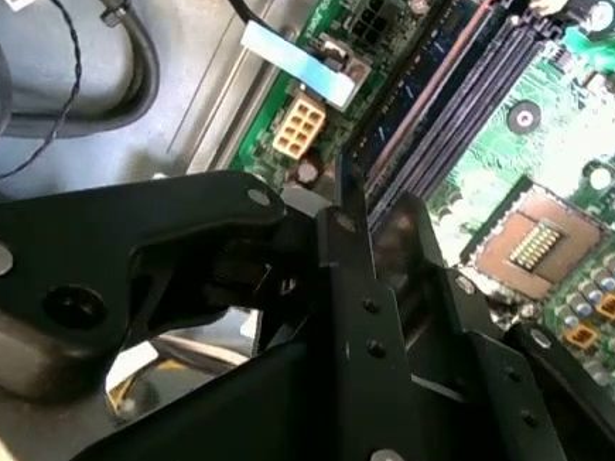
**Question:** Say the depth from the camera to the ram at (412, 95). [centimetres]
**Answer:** About 15.5 centimetres.

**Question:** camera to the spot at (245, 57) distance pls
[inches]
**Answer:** About 7.5 inches.

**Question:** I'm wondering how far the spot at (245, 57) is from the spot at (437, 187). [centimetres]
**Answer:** Close to 8.0 centimetres.

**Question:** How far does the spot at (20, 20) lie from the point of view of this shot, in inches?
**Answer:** It's 7.4 inches away.

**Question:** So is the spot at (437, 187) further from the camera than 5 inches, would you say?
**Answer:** Yes

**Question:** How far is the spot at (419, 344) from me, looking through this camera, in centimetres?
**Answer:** Somewhere near 11.1 centimetres.

